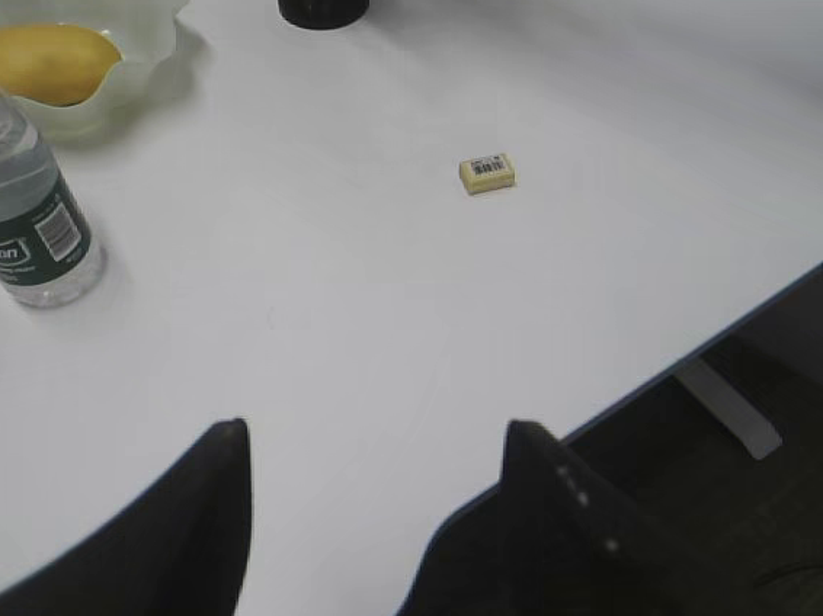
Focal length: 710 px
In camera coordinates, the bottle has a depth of 359 millimeters.
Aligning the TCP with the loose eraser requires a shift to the right.
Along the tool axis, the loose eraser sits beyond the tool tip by 361 millimeters.
